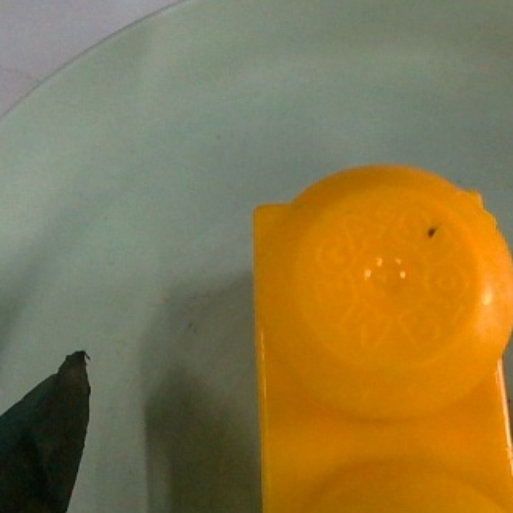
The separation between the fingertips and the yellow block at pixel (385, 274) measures 0.036 meters.
